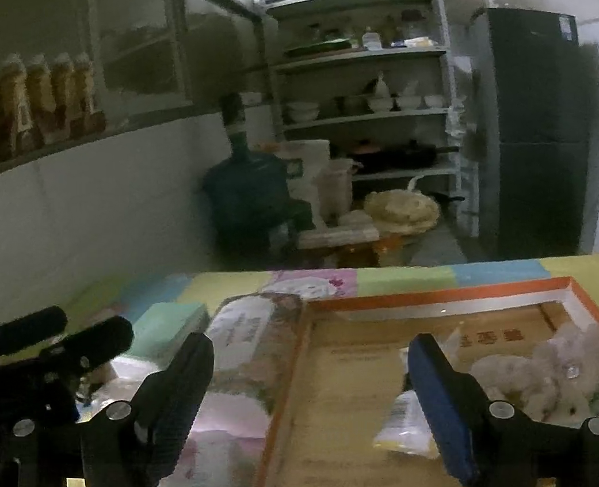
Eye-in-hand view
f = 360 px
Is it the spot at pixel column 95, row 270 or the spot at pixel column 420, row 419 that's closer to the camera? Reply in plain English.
The spot at pixel column 420, row 419, I think.
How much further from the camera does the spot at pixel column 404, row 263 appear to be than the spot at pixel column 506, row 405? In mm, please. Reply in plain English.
Roughly 981 mm farther from the camera.
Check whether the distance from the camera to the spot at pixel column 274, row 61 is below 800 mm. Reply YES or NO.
NO
